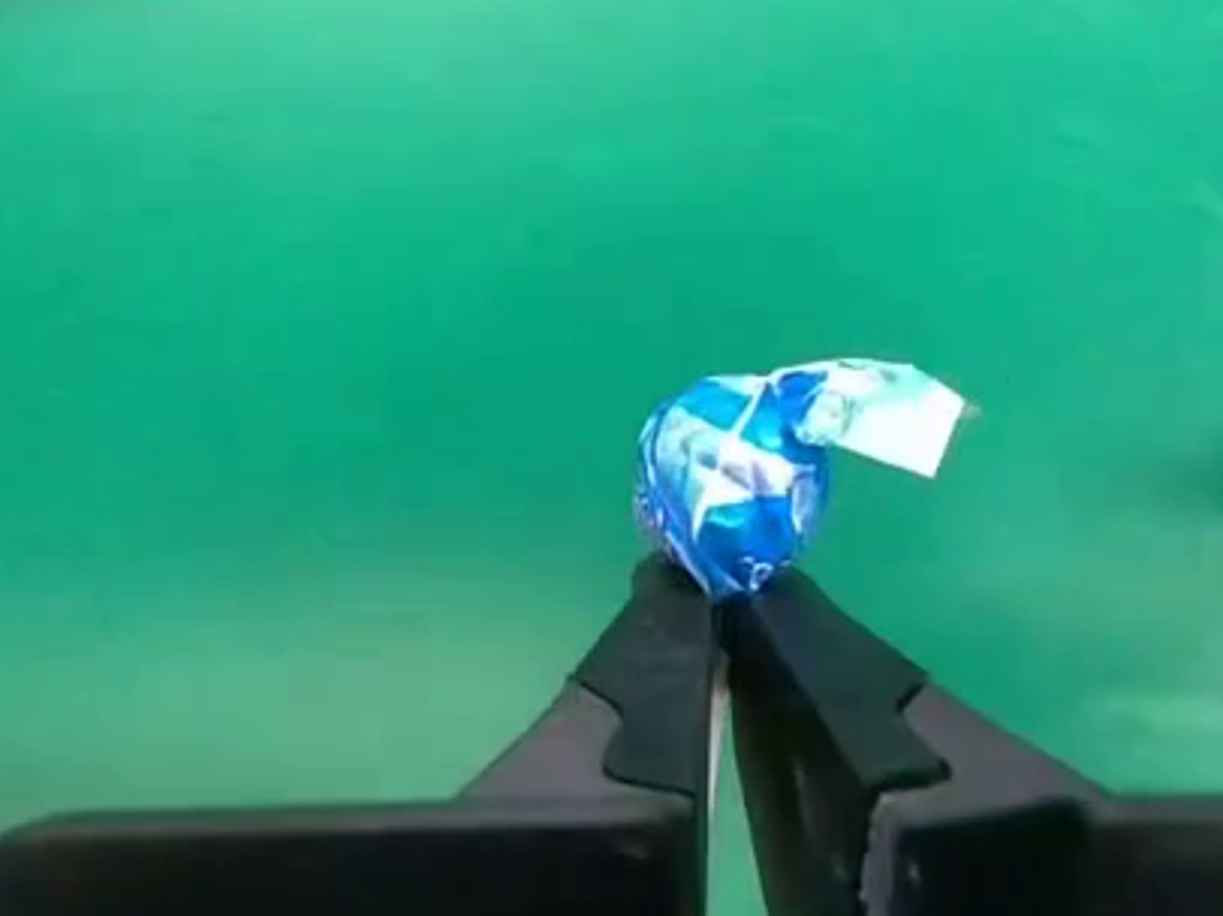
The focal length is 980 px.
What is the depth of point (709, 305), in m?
0.200
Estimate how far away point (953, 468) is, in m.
0.185
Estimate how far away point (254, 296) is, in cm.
22.7
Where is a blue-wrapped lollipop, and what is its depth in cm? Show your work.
Location: (739, 435)
Edges: (651, 534), (908, 366)
Size in the image = sqrt((908 - 651)**2 + (534 - 366)**2) = 307 px
Actual size ~ 3.3 cm
Depth = focal length * actual size / size in the image = 980 * 3.3 / 307 = 10.5 cm
